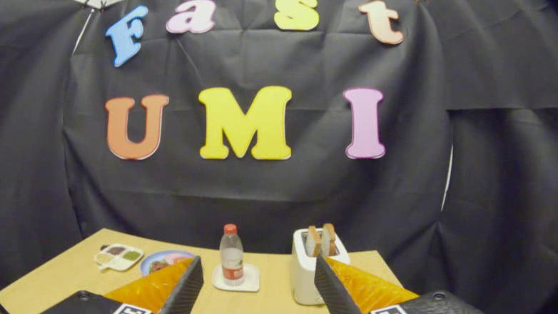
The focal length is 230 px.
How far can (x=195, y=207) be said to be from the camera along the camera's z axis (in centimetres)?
86.4

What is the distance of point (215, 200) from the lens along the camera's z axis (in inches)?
34.15

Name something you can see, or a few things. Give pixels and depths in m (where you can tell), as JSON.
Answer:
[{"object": "small divided tray", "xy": [118, 256], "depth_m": 0.558}, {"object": "small white coaster", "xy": [246, 285], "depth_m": 0.551}, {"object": "blue plate", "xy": [160, 256], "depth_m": 0.618}, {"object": "clear bottle", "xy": [231, 255]}, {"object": "white toaster", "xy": [305, 275], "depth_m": 0.452}, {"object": "black cloth wall", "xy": [257, 183], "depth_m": 0.875}]

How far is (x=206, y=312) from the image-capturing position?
0.418 meters

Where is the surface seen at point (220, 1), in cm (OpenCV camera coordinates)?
(-26.0, -86.0, 82.4)

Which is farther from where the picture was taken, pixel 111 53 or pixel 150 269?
pixel 111 53

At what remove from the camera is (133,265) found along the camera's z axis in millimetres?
554

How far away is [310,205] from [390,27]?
1.019 meters

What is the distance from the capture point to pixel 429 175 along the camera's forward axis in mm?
847

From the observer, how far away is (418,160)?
33.48 inches

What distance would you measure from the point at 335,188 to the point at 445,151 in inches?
21.78

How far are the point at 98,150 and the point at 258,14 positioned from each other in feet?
3.331

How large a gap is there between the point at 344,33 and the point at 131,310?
1121mm

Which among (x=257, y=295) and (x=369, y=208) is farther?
(x=369, y=208)

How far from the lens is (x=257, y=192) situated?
87.5 centimetres

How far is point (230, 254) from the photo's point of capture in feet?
1.723

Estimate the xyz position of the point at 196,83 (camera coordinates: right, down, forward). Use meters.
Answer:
(-0.329, -0.342, 0.847)
